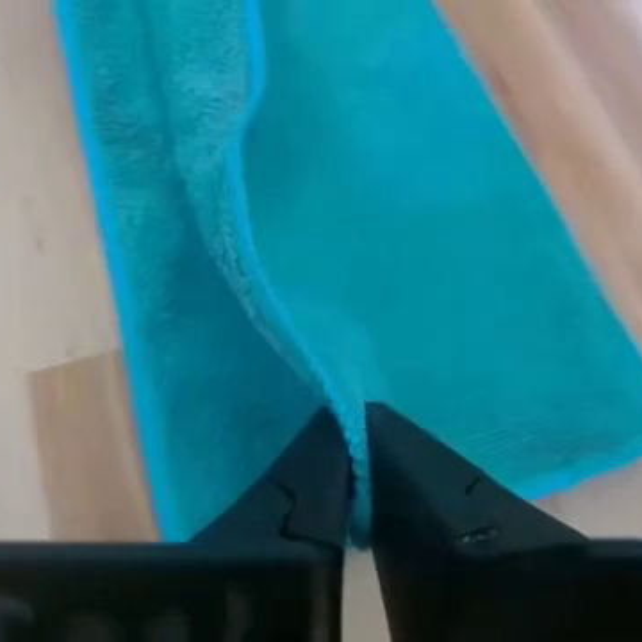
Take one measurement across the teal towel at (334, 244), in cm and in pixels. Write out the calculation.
True size ≈ 14.9 cm
Edges: (114, 288), (550, 202)
Size in the image = √((550 - 114)² + (288 - 202)²) = 444 px
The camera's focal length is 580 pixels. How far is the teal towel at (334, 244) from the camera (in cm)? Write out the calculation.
Distance from the camera = focal length × true size / size in the image = 580 × 14.9 / 444 = 19.5 cm
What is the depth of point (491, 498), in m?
0.068
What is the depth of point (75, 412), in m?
0.162
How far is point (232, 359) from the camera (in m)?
0.170
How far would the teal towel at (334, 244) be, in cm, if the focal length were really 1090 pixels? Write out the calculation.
Distance from the camera = focal length × true size / size in the image = 1090 × 14.9 / 444 = 36.6 cm
